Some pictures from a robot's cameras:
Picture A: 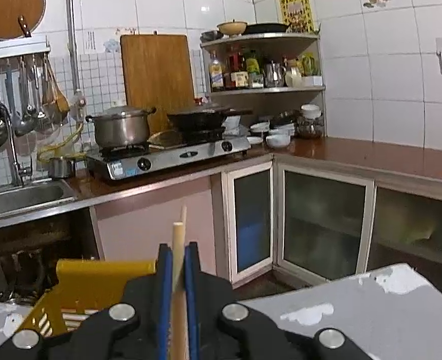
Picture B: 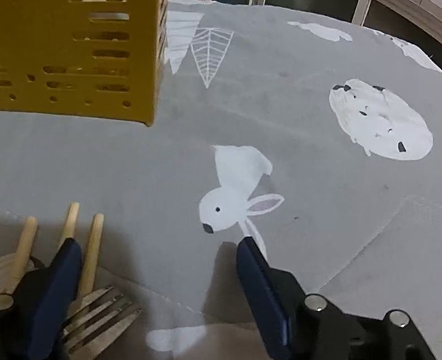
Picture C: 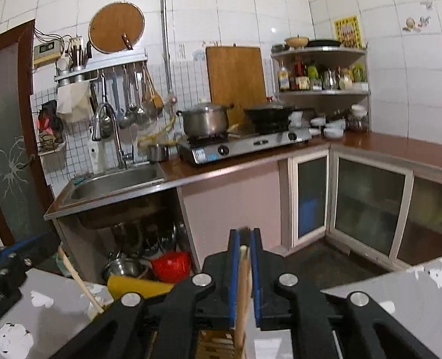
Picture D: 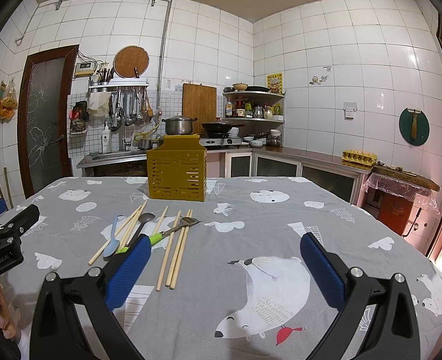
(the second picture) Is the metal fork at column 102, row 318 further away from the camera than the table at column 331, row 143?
No
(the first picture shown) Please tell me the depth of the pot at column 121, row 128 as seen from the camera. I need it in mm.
That's 1244 millimeters.
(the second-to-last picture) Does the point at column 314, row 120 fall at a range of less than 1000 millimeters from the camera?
No
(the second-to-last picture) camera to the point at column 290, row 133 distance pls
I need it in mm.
1240 millimeters from the camera.
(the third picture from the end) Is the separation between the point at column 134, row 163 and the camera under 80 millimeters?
No
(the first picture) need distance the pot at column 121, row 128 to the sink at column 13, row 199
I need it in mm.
I'd say 541 millimeters.
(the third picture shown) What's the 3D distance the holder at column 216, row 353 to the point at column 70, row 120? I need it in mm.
~1336 millimeters
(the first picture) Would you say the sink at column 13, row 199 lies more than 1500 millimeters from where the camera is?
No
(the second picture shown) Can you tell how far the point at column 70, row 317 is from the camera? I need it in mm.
About 99 millimeters.
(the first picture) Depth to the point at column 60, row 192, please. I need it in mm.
Depth: 1125 millimeters.
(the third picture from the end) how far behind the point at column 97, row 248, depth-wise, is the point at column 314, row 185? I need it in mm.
Something like 45 millimeters.
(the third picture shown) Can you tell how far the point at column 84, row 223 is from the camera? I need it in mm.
The point at column 84, row 223 sits about 939 millimeters away.
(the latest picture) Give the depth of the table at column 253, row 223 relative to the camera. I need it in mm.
356 millimeters, roughly.
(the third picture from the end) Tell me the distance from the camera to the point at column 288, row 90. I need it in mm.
Approximately 216 millimeters.
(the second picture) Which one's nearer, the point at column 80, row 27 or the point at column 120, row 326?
The point at column 120, row 326 is closer to the camera.
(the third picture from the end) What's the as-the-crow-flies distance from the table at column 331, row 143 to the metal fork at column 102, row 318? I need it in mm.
About 164 millimeters, straight-line.
